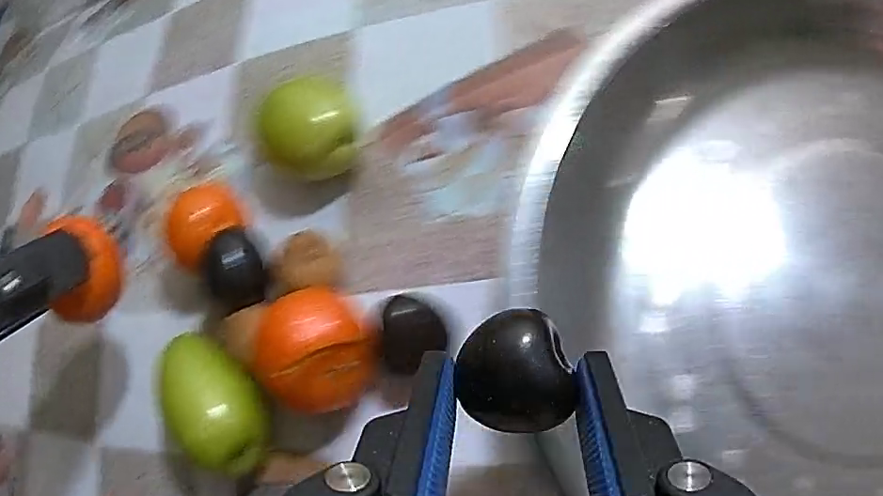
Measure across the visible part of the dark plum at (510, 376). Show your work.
True size ≈ 2.7 cm
Edges: (487, 319), (535, 434)
Apparent size = √((535 − 487)² + (434 − 319)²) = 125 px
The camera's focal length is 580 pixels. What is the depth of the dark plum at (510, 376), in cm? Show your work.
Depth = focal length × true size / apparent size = 580 × 2.7 / 125 = 12.5 cm
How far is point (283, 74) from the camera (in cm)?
25.3
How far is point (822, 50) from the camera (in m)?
0.193
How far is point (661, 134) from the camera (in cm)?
19.7
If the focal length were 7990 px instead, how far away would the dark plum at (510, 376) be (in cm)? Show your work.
Depth = focal length × true size / apparent size = 7990 × 2.7 / 125 = 172.6 cm
